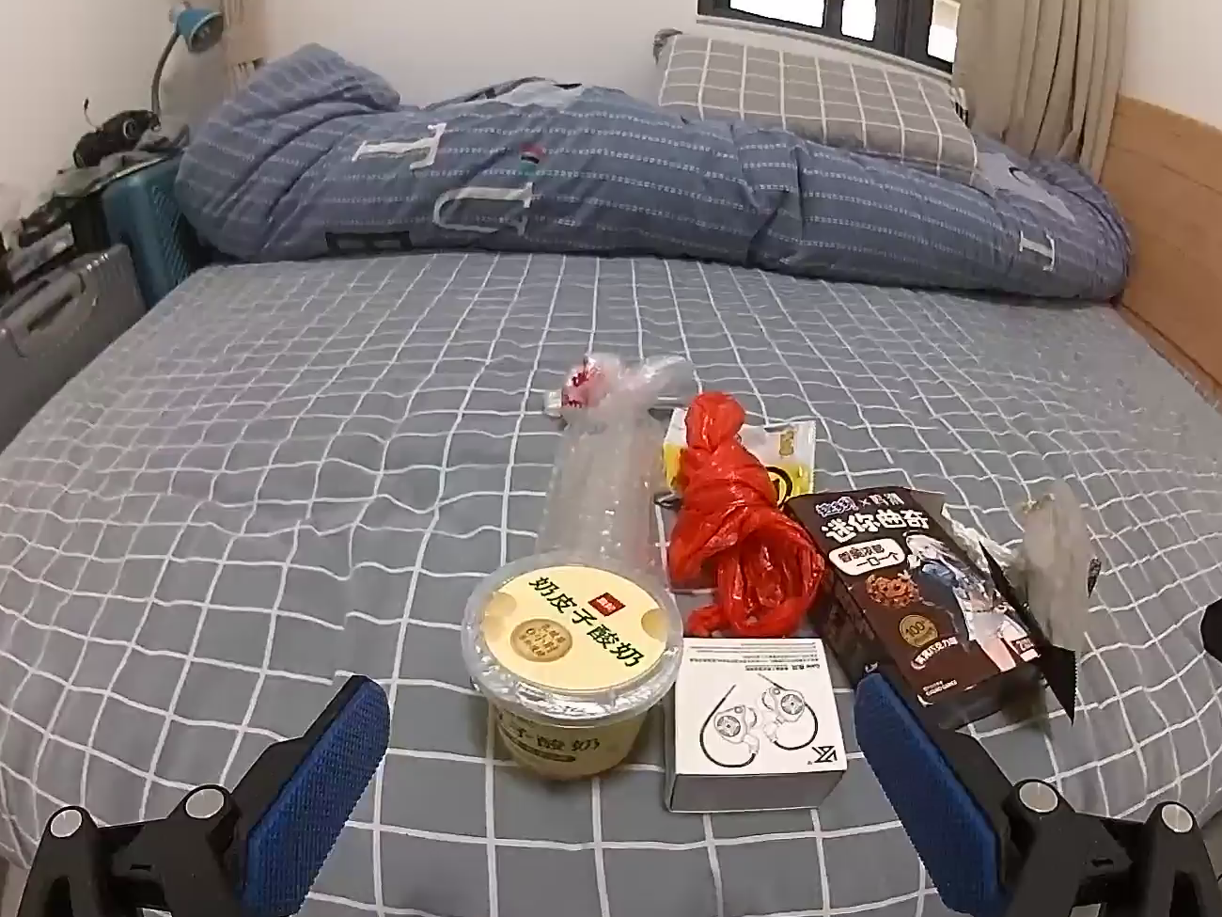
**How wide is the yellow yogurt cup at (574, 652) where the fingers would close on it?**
approximately 8.0cm

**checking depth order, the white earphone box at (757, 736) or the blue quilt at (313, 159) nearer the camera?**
the white earphone box

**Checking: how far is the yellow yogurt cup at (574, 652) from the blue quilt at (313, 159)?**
approximately 97.8cm

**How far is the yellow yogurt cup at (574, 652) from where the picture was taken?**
approximately 21.2cm

